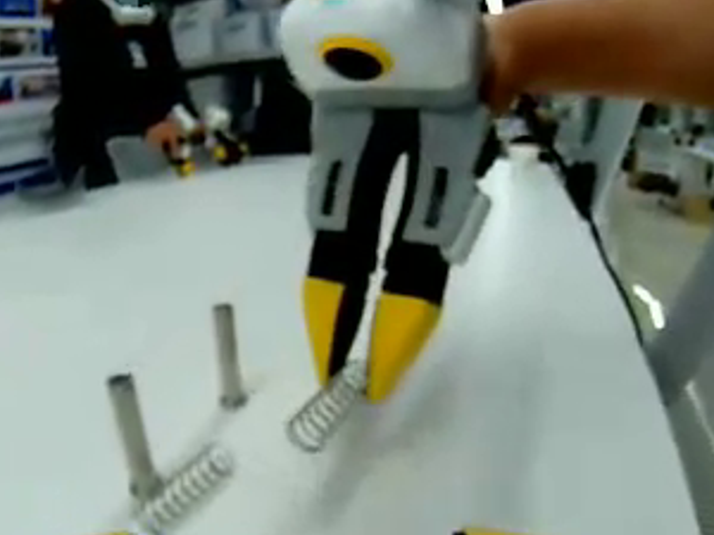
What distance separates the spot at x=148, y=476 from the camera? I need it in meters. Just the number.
0.191
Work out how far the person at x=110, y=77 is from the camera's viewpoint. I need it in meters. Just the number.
1.263
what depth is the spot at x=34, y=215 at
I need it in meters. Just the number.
0.903
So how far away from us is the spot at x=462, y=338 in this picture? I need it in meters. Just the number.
0.352
